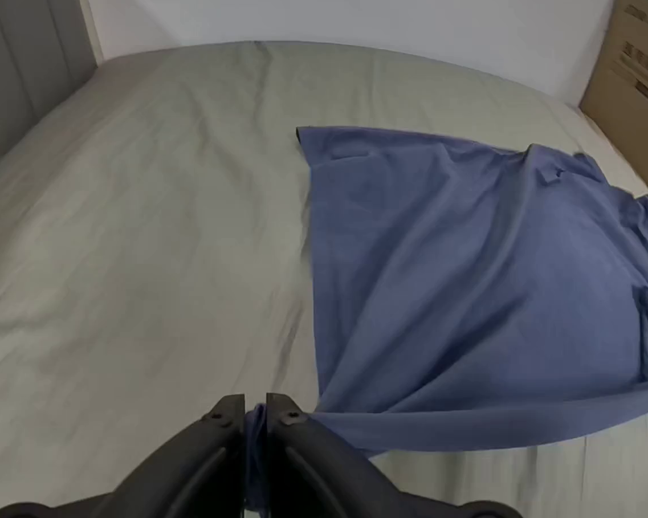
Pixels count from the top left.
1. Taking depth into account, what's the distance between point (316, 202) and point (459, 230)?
144 millimeters
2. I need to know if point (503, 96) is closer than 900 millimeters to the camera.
yes
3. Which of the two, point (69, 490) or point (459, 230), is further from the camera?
point (459, 230)
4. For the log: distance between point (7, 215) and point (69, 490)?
342 millimeters
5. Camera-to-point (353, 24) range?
690 millimeters
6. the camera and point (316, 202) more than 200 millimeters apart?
yes
